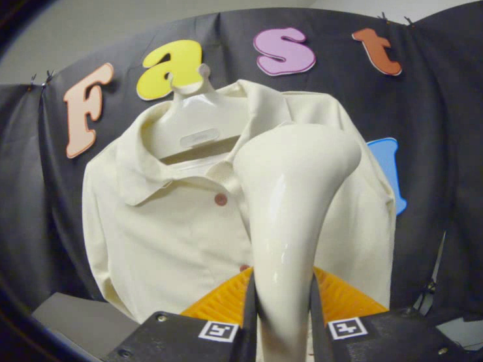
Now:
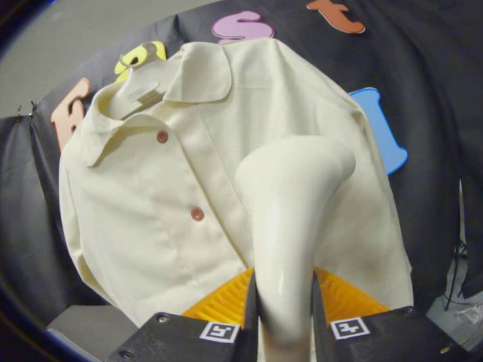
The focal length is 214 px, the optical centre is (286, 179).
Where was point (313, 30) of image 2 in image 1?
[352, 62]
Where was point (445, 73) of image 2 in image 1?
[462, 131]
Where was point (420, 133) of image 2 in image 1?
[423, 186]
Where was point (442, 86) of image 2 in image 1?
[456, 143]
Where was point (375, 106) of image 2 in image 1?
[390, 157]
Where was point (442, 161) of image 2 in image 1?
[435, 213]
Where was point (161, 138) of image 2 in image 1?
[217, 197]
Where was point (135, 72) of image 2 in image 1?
[183, 101]
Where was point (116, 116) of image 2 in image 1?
[160, 152]
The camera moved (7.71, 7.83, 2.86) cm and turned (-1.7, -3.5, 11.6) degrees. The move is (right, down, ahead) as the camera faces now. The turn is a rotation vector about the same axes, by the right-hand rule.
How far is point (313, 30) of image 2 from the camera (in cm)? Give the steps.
Same point in image 1: (352, 62)
Lens distortion: too large to triangulate
Depth by eye ≈ 60.4 cm
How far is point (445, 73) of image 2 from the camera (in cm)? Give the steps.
Same point in image 1: (462, 131)
Lens distortion: too large to triangulate
Depth by eye ≈ 51.5 cm
